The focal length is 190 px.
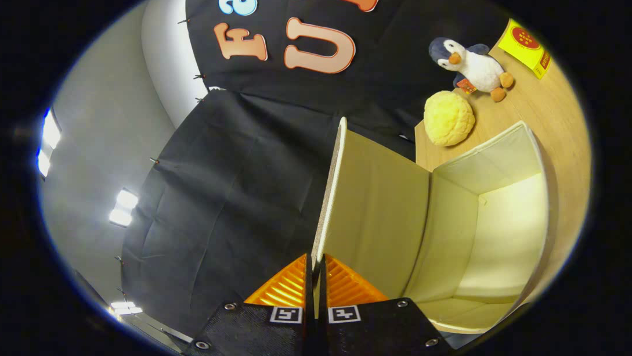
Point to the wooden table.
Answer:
(558, 117)

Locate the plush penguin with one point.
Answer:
(474, 68)

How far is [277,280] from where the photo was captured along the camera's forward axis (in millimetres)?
103

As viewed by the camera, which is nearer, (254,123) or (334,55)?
(334,55)

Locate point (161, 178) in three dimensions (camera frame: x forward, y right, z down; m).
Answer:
(0.786, -0.843, 0.001)

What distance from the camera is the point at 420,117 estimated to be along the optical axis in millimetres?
823

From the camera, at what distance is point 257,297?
3.34 inches

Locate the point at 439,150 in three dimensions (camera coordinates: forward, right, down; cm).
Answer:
(51.3, 39.5, -9.9)

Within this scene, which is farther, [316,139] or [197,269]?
[316,139]

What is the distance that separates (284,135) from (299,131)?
86 mm

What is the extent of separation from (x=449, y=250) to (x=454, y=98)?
1.361 ft

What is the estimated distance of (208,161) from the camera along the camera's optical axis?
86.9 centimetres

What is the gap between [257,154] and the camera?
0.922 metres

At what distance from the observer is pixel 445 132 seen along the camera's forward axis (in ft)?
1.303

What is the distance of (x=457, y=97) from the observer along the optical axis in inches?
13.75

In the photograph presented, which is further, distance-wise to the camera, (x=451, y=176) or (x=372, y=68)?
(x=372, y=68)

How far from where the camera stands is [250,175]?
87.4 centimetres

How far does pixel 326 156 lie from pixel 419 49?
28.82 inches

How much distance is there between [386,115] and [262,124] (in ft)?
2.228
